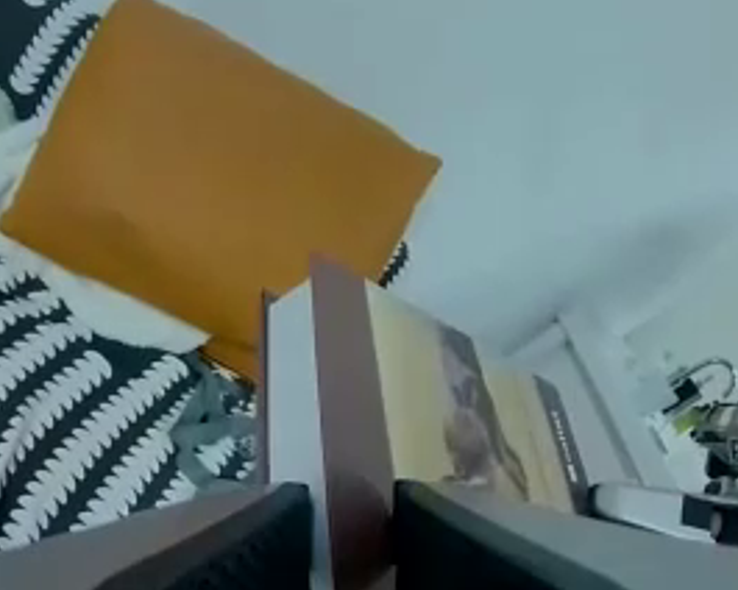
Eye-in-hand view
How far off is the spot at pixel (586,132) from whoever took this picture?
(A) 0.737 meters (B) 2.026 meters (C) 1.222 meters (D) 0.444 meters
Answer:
A
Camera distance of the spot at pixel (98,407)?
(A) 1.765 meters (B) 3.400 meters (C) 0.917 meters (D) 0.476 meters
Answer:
D
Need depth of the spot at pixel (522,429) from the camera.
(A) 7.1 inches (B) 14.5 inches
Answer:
A
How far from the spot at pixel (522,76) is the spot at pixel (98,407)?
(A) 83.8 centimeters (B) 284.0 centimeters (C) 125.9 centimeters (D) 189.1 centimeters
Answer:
A
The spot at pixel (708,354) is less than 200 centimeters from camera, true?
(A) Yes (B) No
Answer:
A
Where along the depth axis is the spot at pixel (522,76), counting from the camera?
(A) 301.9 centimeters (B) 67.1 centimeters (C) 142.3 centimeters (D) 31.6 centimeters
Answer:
B
